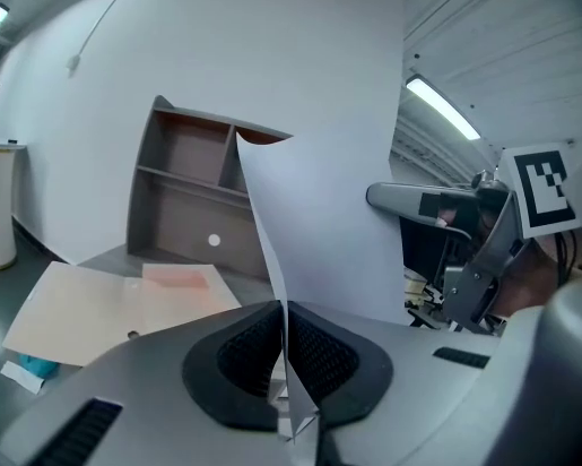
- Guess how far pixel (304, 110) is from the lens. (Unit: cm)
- 59.2 centimeters.
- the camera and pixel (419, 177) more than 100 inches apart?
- Yep.
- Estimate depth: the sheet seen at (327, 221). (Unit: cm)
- 16.8 centimeters.
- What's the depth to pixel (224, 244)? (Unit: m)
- 0.684 meters.
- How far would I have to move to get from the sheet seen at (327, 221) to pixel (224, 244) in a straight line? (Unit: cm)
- 60.7 centimeters.
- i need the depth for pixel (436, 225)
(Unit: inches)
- 4.6 inches.
